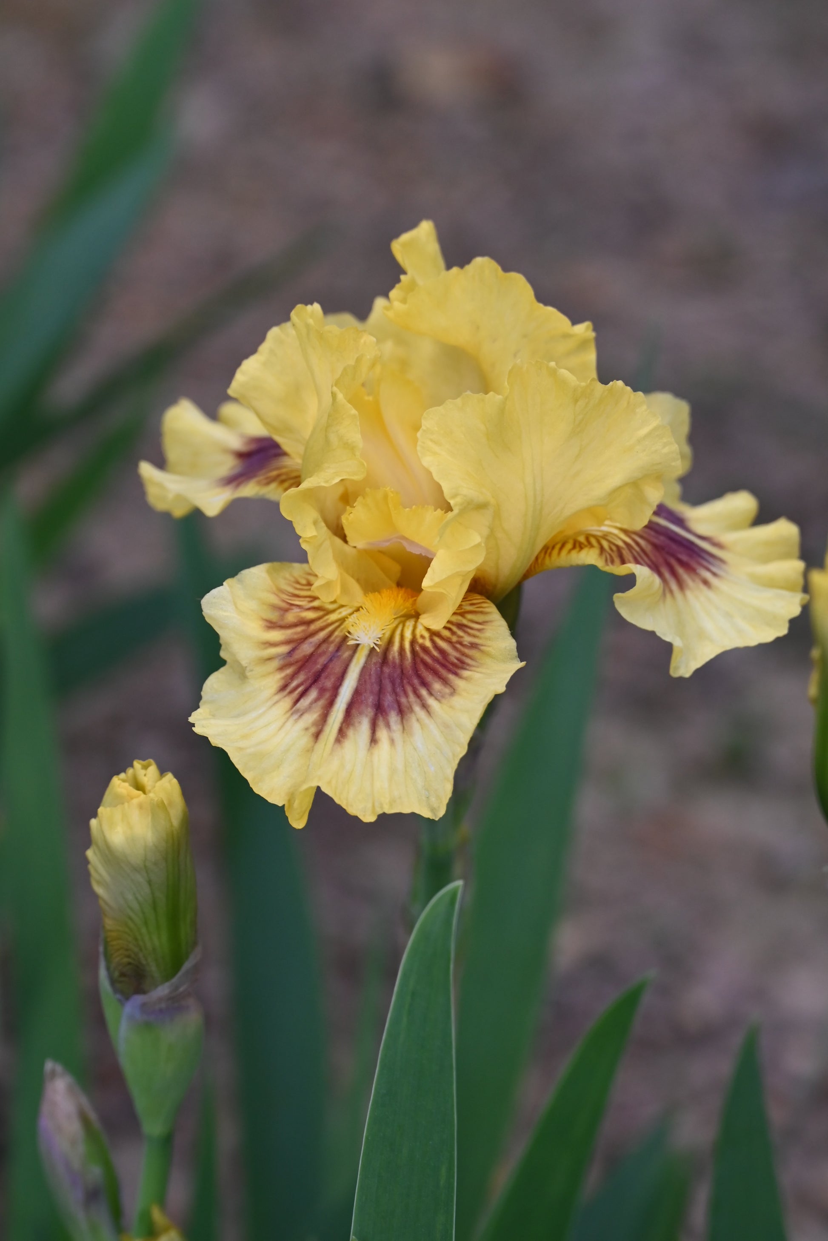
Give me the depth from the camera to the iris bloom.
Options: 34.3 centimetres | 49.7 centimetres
34.3 centimetres
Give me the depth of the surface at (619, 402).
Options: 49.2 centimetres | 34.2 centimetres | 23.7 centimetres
34.2 centimetres
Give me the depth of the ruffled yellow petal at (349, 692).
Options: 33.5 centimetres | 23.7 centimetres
33.5 centimetres
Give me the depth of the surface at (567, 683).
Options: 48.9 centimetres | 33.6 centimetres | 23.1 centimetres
48.9 centimetres
